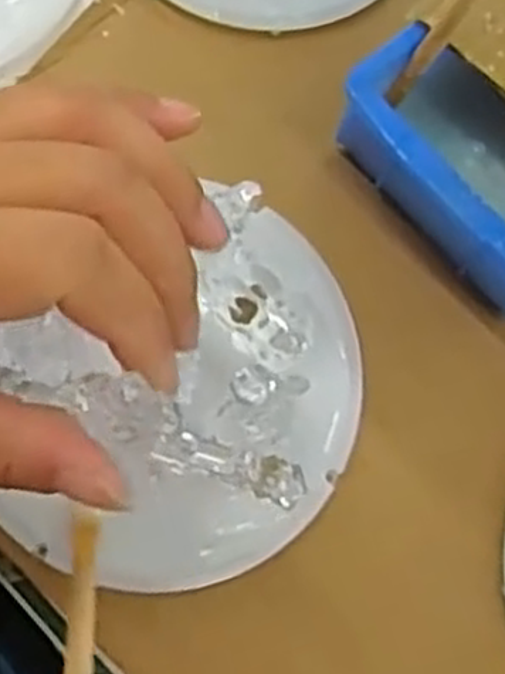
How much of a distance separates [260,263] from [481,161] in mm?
88

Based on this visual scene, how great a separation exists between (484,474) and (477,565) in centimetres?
2.8

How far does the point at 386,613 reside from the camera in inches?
13.27

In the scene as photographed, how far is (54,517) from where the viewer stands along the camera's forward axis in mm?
321

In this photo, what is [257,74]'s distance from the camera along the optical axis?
36.9cm

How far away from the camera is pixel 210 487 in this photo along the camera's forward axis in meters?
0.325

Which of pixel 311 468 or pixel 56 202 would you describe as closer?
pixel 56 202

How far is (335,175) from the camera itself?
36.5 cm

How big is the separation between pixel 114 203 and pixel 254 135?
170mm

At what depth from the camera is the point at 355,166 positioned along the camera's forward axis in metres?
0.364

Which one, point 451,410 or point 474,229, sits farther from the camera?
point 451,410

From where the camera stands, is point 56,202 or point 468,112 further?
point 468,112

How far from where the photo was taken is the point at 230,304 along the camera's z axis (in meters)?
0.333

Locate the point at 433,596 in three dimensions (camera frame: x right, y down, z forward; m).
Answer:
(0.055, 0.078, 0.339)

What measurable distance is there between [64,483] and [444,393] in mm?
172

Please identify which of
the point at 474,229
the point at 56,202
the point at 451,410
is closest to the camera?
the point at 56,202

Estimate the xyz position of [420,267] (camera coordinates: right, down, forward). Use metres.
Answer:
(0.059, -0.025, 0.363)

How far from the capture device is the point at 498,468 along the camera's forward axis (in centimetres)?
34.8

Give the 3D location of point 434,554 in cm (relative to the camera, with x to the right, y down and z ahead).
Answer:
(5.7, 6.6, 34.2)

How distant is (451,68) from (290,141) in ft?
0.206

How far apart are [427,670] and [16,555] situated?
0.129 meters

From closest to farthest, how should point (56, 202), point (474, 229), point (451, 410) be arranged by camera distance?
point (56, 202), point (474, 229), point (451, 410)

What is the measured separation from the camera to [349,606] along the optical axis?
1.110ft
